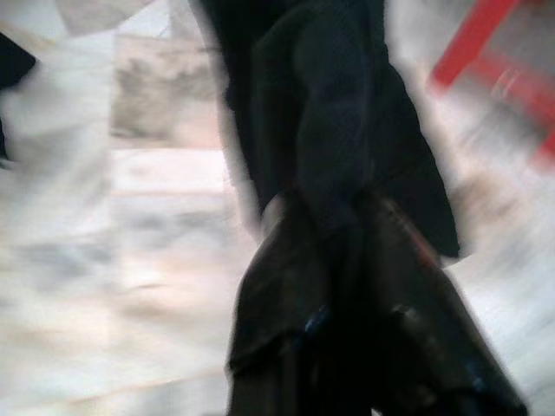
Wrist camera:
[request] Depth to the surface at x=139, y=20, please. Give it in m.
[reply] Roughly 0.974 meters
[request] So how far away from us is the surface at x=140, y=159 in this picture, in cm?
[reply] Roughly 85.6 centimeters
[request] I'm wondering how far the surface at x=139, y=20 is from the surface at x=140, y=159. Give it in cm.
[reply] Roughly 42.2 centimeters
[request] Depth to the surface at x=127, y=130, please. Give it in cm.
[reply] Roughly 88.1 centimeters
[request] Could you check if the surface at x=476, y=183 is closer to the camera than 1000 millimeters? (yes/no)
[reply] Yes
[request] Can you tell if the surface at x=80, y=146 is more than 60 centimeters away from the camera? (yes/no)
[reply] Yes
